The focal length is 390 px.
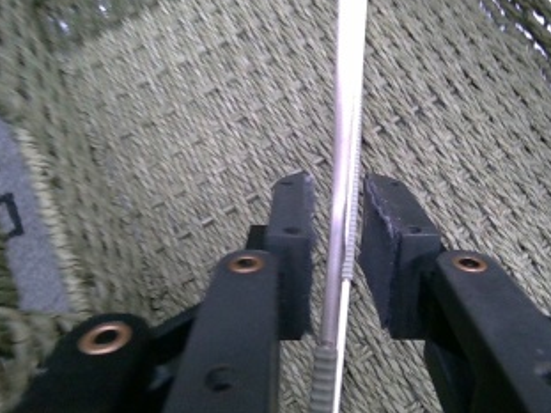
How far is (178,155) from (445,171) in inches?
5.76

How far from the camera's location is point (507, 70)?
0.691ft

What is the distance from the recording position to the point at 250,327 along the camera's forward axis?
0.061 m

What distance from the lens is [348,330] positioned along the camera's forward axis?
17.9cm

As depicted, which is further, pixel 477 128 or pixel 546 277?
pixel 477 128

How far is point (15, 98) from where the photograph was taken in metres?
0.157

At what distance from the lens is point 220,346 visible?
5.8cm

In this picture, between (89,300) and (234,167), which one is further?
(234,167)

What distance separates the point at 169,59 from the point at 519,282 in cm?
23.1

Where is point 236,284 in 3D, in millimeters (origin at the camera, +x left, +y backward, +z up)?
(7, -72, -14)

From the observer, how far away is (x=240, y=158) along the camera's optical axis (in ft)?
0.701

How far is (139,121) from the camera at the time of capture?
0.229 m

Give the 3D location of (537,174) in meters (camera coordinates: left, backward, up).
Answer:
(-0.139, -0.190, 0.017)

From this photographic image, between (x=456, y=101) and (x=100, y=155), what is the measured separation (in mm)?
203

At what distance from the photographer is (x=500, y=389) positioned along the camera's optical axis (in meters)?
0.050

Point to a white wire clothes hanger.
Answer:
(344, 162)

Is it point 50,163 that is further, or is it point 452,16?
point 452,16

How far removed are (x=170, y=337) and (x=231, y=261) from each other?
0.70 inches
